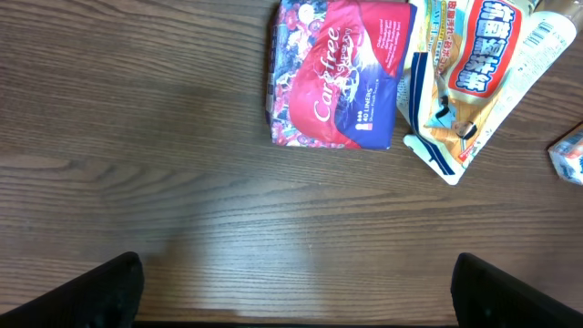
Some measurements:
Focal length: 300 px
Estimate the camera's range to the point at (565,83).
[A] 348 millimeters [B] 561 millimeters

[A] 348 millimeters

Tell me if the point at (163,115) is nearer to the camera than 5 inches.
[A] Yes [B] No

[B] No

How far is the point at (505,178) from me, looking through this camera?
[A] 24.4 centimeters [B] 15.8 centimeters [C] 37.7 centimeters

[C] 37.7 centimeters

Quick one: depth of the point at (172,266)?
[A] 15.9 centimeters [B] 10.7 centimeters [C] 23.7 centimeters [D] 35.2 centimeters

[D] 35.2 centimeters

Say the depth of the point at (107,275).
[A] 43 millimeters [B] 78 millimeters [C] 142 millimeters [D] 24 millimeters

[B] 78 millimeters

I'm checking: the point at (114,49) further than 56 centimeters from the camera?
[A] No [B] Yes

[A] No

